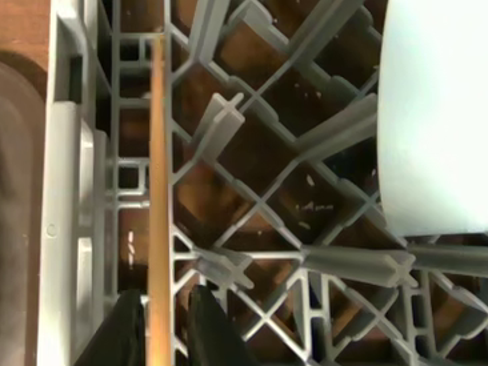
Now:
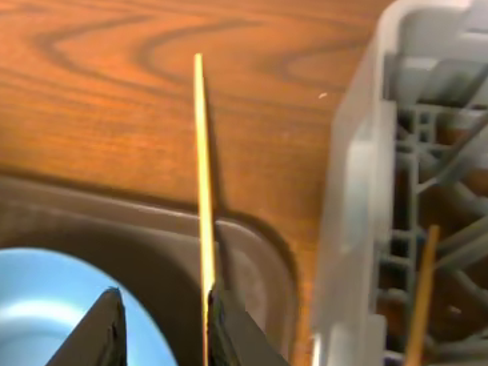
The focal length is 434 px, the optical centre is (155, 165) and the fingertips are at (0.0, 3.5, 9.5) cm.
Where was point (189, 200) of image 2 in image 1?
out of view
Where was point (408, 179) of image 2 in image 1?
out of view
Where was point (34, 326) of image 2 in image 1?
out of view
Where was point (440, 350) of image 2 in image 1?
[192, 140]
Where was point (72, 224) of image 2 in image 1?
out of view
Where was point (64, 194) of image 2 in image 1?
out of view
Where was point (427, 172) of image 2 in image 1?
out of view
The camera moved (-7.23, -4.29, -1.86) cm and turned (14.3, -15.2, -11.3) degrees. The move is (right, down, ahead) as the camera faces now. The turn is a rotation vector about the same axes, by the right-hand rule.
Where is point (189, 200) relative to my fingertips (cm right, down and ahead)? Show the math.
Match in image 1: out of view, so can't triangulate
Depth by eye ≈ 29.7 cm
Right of the camera = (x − centre x) × depth / focal length = (189 − 155) × 29.7 / 434 = 2.3 cm
Down from the camera = (y − centre y) × depth / focal length = (200 − 165) × 29.7 / 434 = 2.4 cm
From the fingertips = (right, down, depth) − fingertips = (2.3, 2.4, 29.7) − (0.0, 3.5, 9.5) = (2.3, -1.1, 20.2) cm
Would the fingertips close on that exact spot? no
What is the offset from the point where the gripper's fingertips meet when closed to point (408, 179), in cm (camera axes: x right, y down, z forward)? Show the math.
Match in image 1: out of view, so can't triangulate
Depth by eye ≈ 26.2 cm
Right of the camera = (x − centre x) × depth / focal length = (408 − 155) × 26.2 / 434 = 15.3 cm
Down from the camera = (y − centre y) × depth / focal length = (179 − 165) × 26.2 / 434 = 0.8 cm
From the fingertips = (right, down, depth) − fingertips = (15.3, 0.8, 26.2) − (0.0, 3.5, 9.5) = (15.3, -2.7, 16.7) cm
Would the fingertips close on that exact spot? no
